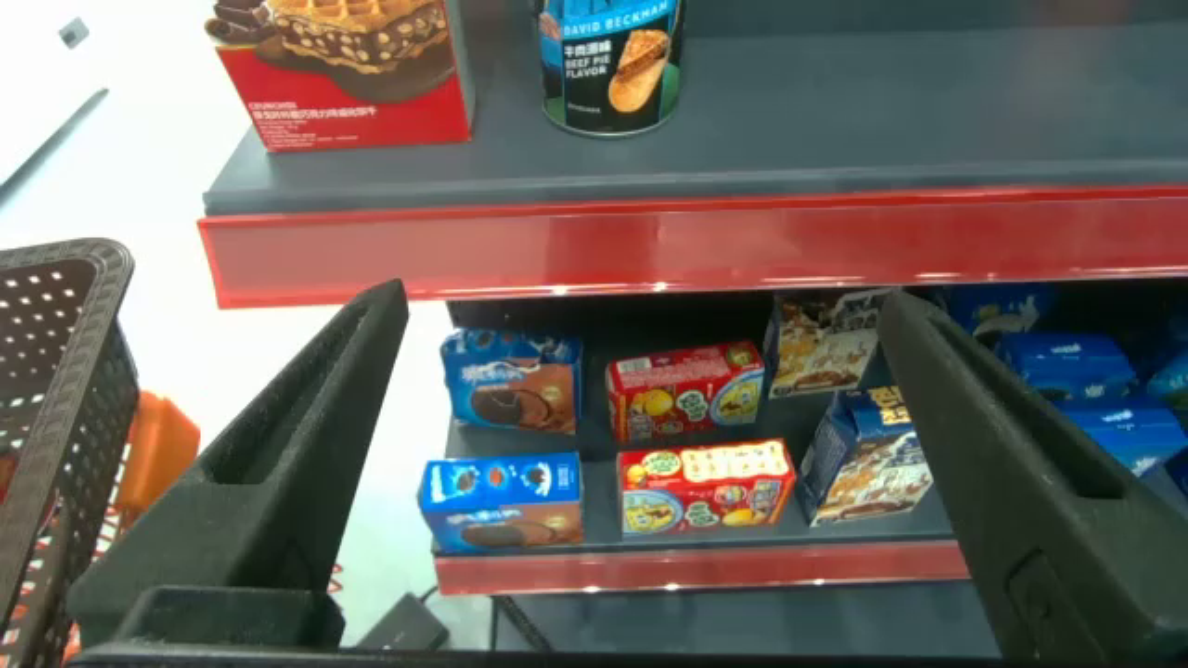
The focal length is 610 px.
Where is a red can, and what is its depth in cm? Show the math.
Pixel: (682, 390)
Opposite edges: (609, 403), (763, 379)
Span in pixels = sqrt((763 - 609)^2 + (403 - 379)^2) = 156 px
Actual span ≈ 15.3 cm
Depth = focal length * actual span / span in pixels = 610 * 15.3 / 156 = 59.8 cm
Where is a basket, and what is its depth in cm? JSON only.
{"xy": [67, 372], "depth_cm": 25.6}
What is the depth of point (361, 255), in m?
0.25
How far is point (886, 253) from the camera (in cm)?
25.1
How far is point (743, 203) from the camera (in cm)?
24.1
